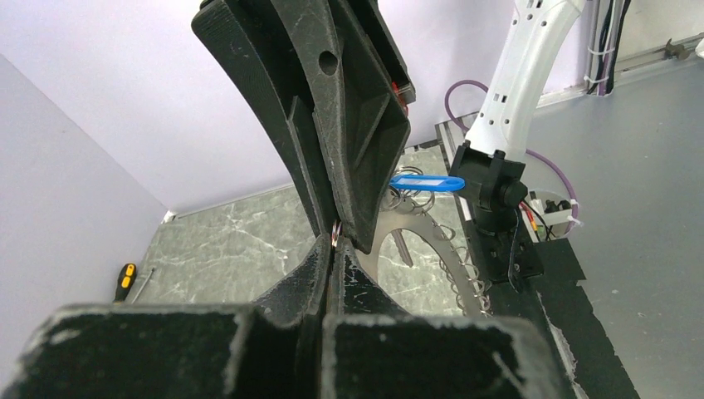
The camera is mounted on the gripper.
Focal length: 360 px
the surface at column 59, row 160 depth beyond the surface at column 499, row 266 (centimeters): 21
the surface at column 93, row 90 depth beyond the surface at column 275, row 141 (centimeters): 53
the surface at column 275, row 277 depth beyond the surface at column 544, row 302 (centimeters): 19
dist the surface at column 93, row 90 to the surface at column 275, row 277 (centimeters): 52
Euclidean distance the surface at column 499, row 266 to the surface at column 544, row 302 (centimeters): 7
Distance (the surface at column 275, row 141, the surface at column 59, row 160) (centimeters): 76
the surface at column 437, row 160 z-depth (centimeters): 70
